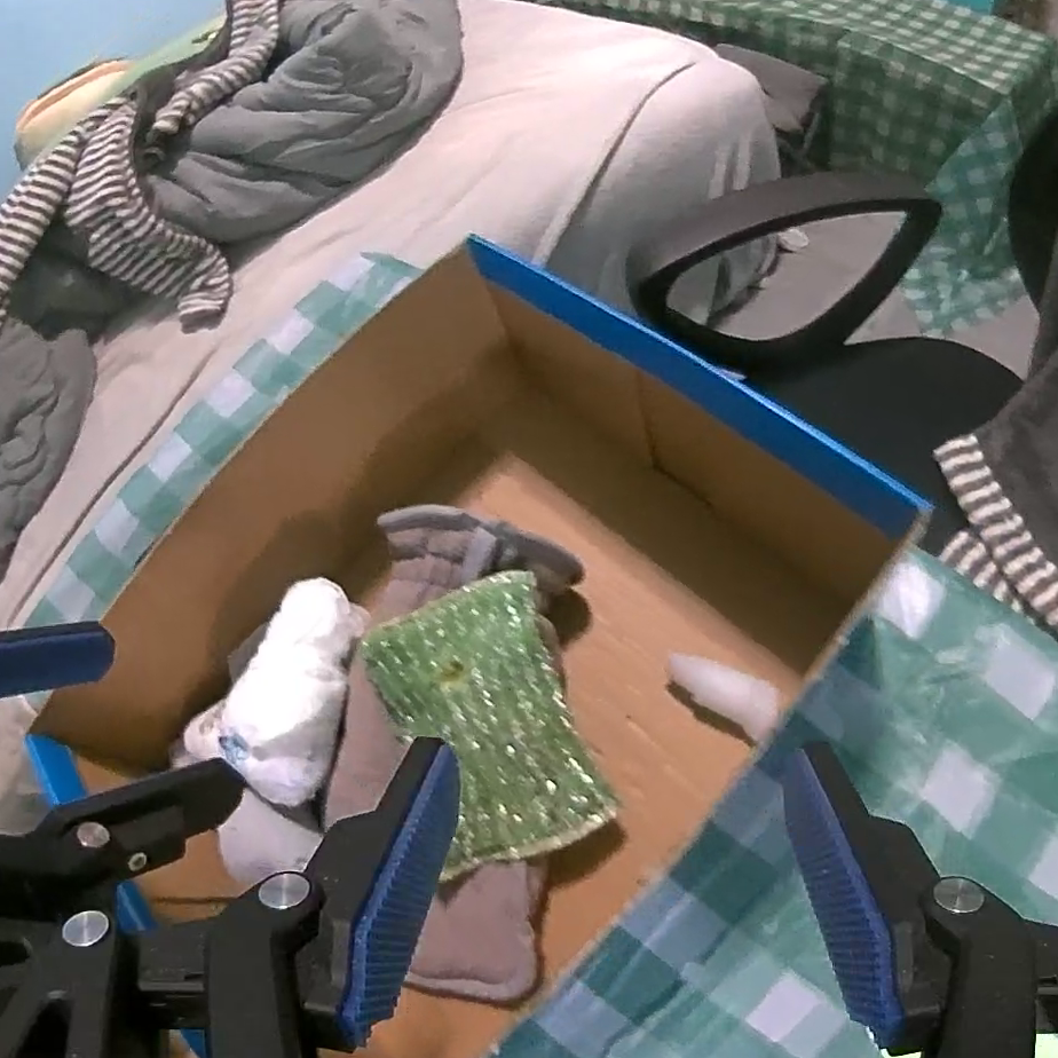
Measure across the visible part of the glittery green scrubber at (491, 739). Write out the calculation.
Real span: about 10.7 cm
Endpoints: (438, 599), (535, 854)
Span in pixels = sqrt((535 - 438)^2 + (854 - 599)^2) = 273 px
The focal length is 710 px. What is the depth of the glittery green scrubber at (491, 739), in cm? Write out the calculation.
Distance = focal length * real span / span in pixels = 710 * 10.7 / 273 = 27.8 cm
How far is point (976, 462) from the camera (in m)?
0.549
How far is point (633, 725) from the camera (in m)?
0.303
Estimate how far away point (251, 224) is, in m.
0.838
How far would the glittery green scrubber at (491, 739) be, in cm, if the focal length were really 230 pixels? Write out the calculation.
Distance = focal length * real span / span in pixels = 230 * 10.7 / 273 = 9.0 cm
